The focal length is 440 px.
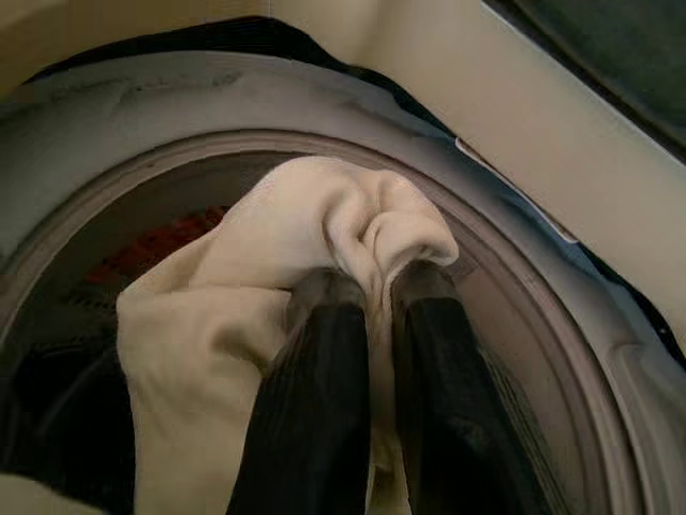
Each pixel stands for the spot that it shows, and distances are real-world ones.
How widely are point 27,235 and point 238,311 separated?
188 mm

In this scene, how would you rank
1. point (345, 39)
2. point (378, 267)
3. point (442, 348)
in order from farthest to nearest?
point (345, 39) > point (378, 267) > point (442, 348)

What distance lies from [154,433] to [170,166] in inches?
8.64

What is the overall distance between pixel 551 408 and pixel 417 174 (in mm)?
208

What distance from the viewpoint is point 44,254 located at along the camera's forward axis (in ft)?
0.717

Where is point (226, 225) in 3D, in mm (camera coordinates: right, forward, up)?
(-27, 100, 6)

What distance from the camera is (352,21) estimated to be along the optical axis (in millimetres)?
260

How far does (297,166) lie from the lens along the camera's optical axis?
95mm

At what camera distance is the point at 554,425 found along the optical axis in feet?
1.079

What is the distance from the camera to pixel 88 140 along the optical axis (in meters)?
0.240

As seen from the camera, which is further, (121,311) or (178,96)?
(178,96)

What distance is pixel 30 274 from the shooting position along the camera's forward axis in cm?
21.4

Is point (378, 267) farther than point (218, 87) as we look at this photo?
No

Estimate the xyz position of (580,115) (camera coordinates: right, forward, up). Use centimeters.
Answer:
(12.2, 22.1, 7.0)

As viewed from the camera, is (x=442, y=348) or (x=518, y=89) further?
(x=518, y=89)

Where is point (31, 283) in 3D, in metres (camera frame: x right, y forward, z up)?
(-0.156, 0.214, -0.016)

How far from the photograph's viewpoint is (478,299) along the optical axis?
365 millimetres

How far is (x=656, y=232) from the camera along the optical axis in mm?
239

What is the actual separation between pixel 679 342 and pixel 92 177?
0.376m

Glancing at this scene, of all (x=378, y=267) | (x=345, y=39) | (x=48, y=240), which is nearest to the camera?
(x=378, y=267)

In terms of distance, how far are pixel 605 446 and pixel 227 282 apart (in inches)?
12.59

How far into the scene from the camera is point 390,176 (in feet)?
0.343

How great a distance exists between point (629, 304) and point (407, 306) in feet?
1.041
